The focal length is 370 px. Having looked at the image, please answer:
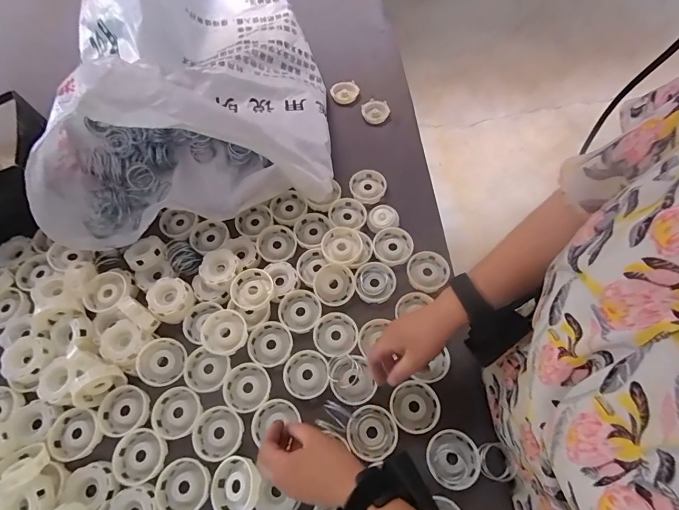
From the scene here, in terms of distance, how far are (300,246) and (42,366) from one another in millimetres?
414

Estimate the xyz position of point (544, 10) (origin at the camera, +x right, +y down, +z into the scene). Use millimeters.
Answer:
(1099, -1311, 1978)

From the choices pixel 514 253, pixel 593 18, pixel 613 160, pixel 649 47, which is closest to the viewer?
pixel 613 160

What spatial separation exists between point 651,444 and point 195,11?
88.1 cm

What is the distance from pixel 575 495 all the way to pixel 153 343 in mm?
523

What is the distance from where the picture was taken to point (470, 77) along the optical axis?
1.85m

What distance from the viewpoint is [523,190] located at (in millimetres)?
1489

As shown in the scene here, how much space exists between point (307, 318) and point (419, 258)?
208 mm

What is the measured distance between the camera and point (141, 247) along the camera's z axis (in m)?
0.62

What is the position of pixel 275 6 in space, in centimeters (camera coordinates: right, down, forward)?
(-12.9, -50.1, 74.4)

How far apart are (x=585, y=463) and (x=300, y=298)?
433 millimetres

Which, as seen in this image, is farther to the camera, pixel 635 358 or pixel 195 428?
pixel 195 428

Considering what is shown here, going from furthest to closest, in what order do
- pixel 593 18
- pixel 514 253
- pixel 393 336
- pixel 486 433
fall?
pixel 593 18, pixel 486 433, pixel 393 336, pixel 514 253

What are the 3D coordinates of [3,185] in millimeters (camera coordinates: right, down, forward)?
(-518, -108, 569)

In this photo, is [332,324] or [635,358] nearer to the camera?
[635,358]

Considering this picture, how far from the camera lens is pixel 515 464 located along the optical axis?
0.45 m

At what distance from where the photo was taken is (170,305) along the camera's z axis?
557mm

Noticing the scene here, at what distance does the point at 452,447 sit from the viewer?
0.49 m

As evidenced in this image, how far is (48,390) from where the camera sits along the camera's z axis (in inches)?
20.26

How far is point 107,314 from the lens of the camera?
575mm

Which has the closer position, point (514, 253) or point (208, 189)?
point (514, 253)

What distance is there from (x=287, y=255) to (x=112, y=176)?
1.073 ft

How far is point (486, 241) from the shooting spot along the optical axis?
4.657 ft
